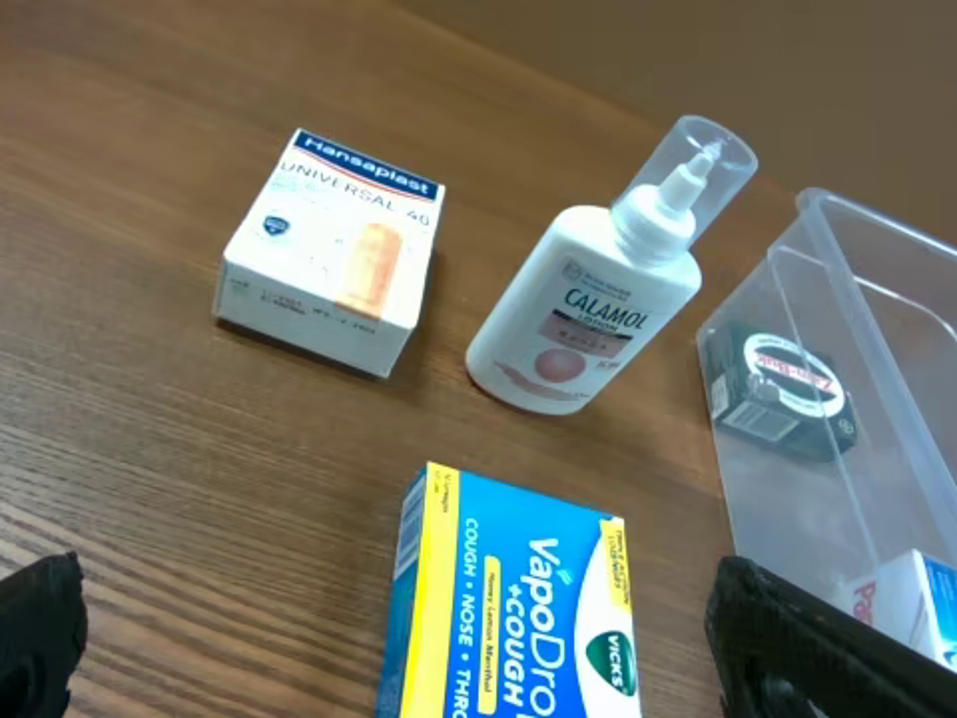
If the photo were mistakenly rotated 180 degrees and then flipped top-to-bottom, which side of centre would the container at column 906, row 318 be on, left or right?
left
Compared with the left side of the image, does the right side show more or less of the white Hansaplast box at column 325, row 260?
less
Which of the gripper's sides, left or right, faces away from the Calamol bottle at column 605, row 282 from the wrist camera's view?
left
